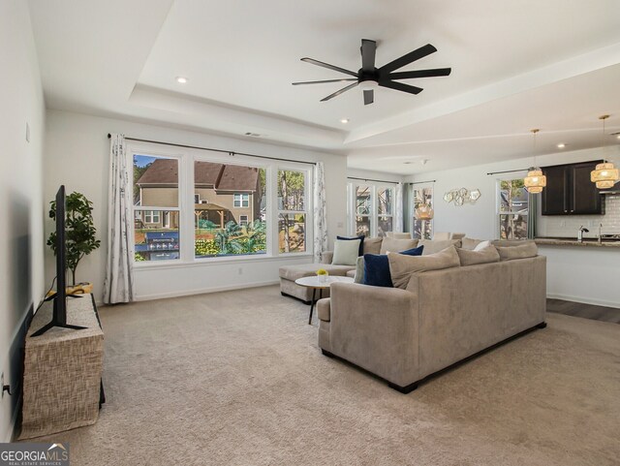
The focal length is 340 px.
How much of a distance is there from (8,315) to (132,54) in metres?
2.35

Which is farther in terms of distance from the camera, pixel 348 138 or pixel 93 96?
pixel 348 138

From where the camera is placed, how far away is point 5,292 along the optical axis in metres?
1.75

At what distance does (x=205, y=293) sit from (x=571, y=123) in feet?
20.0

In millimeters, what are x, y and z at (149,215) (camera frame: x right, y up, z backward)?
(-2564, 279, -5363)

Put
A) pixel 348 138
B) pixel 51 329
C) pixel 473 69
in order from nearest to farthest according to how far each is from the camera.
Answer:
pixel 51 329 < pixel 473 69 < pixel 348 138

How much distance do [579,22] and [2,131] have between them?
404 cm

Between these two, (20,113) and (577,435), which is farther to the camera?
(20,113)

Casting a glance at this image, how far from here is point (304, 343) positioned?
3303mm

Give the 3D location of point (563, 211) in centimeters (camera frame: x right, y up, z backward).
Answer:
(487, 41, -645)

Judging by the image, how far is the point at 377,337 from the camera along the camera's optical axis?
248 centimetres

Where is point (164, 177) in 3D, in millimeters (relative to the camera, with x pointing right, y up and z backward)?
(-2381, 902, -5477)

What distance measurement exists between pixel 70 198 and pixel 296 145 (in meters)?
3.80

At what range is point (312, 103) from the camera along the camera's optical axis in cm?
467

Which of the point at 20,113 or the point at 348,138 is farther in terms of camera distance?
the point at 348,138

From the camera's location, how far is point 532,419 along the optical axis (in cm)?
201

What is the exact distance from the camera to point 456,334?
2.66 m

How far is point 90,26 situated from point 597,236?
812 cm

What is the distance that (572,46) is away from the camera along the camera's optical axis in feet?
10.1

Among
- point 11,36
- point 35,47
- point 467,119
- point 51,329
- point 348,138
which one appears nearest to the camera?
point 11,36

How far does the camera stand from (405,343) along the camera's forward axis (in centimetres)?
231

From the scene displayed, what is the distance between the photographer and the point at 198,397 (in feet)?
7.51

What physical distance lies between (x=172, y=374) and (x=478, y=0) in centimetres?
367
